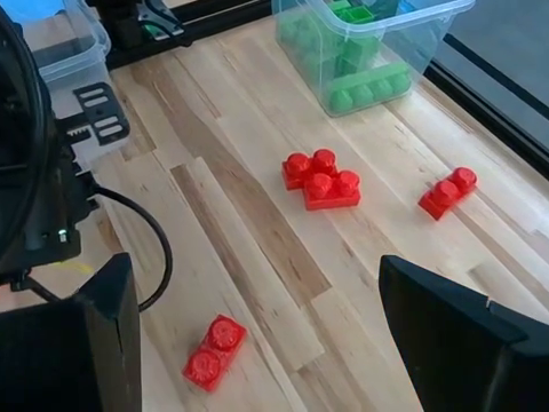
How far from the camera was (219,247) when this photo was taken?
16.29 inches

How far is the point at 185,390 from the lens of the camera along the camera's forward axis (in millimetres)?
338

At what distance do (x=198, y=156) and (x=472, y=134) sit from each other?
0.374m

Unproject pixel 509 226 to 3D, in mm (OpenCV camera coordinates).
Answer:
(276, 24, 438)

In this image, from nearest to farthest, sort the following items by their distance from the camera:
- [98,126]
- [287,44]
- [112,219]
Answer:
[98,126] → [112,219] → [287,44]

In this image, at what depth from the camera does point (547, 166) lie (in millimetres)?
471

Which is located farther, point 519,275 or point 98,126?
point 519,275

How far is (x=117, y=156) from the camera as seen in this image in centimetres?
47.7

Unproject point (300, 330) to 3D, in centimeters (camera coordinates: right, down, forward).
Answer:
(2.5, 12.4, 37.0)

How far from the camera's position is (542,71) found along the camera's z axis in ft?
6.207

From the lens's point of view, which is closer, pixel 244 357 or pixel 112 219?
pixel 244 357

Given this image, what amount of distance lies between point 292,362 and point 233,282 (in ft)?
0.326

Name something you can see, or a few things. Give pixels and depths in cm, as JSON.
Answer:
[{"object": "red block", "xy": [215, 349], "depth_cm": 33.3}]

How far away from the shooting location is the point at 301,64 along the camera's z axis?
54.0 centimetres

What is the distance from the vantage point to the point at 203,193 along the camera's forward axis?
1.478 ft

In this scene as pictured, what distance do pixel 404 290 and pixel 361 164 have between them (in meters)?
0.402

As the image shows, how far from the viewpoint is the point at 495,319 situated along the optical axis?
69mm

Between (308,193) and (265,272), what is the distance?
0.102 meters
